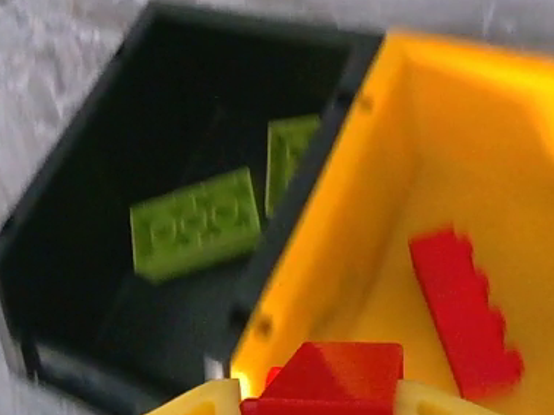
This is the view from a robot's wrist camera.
Compare the depth of the surface at (27, 76) and the surface at (300, 323); which is closer to the camera?
The surface at (300, 323)
Compare the depth of the surface at (509, 13) and the surface at (455, 263); which is closer to the camera?
The surface at (455, 263)
need distance the surface at (455, 263) to the surface at (160, 98)
Measure in meters. A rough figure will do.
Approx. 0.16 m
What distance separates the surface at (265, 196) from the camera? Measure in meters. A rough figure will do.
Approx. 0.29 m
From where this photo was taken, how far away is the surface at (160, 98)? Measure in meters. A rough figure will do.
Approx. 0.29 m
Where along the depth axis is the surface at (544, 51), counting from the camera? Measure in meters. A rough figure will do.
Approx. 0.29 m
